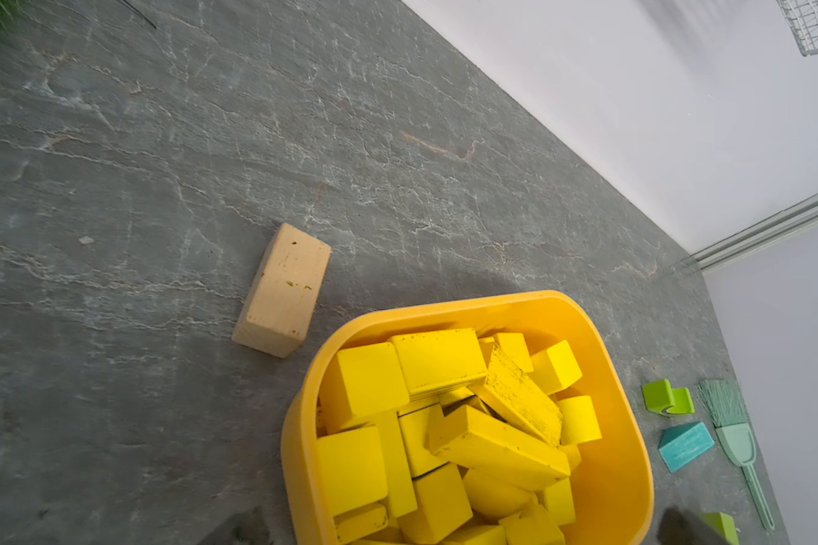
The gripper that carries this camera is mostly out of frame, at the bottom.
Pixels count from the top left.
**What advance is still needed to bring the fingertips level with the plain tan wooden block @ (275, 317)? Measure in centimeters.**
11.6 cm.

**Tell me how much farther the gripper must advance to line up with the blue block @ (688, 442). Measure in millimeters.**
270 mm.

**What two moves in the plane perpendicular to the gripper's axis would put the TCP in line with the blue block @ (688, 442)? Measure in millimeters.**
260 mm right; 237 mm down.

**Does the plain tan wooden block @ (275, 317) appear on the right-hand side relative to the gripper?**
No.

